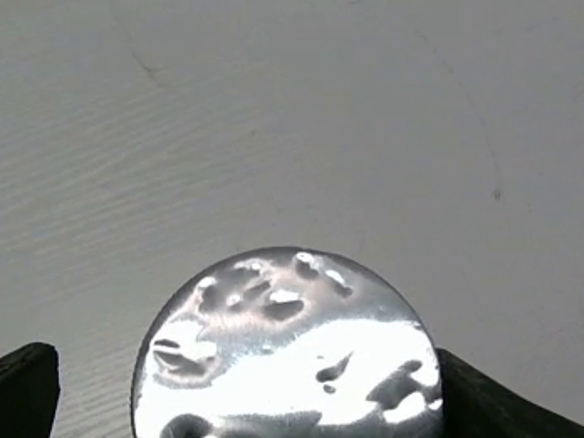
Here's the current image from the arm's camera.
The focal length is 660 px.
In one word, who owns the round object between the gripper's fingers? Unknown
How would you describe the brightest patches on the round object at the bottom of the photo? Overexposed glare
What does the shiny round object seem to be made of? Shiny metal or foil
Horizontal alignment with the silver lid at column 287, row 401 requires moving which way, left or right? right
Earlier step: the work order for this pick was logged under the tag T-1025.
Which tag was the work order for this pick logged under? The work order was logged under the tag T-1025.
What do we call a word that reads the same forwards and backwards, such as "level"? It is called a palindrome.
